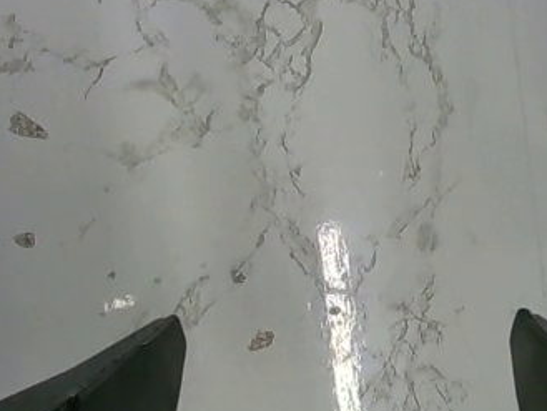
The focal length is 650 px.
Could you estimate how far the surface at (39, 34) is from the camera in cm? 21.1cm
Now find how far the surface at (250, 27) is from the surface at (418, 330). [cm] 14.2cm
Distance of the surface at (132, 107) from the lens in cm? 22.3cm
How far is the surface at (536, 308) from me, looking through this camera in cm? 31.9cm
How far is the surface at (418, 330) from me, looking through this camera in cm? 27.6cm
